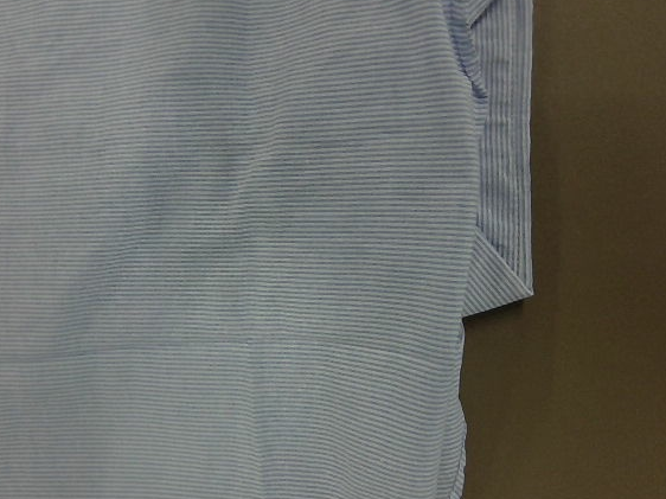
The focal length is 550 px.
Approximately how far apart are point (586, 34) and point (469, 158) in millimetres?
85

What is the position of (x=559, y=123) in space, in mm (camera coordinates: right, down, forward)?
(109, -60, 264)

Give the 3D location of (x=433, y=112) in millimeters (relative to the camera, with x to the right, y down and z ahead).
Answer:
(47, -64, 256)

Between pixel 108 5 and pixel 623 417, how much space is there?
1.119 feet

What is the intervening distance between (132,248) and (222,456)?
4.83 inches

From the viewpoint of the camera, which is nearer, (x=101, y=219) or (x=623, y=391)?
(x=623, y=391)

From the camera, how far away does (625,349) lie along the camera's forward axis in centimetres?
26.1

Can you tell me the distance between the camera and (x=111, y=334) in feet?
0.999

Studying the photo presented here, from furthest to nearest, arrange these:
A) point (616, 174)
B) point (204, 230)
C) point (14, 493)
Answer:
point (14, 493)
point (204, 230)
point (616, 174)

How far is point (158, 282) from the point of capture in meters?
0.295

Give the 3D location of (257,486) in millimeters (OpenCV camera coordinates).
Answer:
(-40, 126, 289)

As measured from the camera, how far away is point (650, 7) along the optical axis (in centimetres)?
25.6

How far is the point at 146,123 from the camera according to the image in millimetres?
295

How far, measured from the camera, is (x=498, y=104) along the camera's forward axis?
267 millimetres

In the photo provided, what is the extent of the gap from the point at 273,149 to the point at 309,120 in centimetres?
2.4

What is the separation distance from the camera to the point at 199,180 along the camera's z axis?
289 mm

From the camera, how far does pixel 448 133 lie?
0.830 feet

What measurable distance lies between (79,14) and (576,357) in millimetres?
318

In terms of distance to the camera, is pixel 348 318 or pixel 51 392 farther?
pixel 51 392

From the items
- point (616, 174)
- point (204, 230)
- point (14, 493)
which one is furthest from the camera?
point (14, 493)

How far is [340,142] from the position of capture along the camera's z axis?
0.269 metres

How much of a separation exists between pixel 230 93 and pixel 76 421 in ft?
0.660
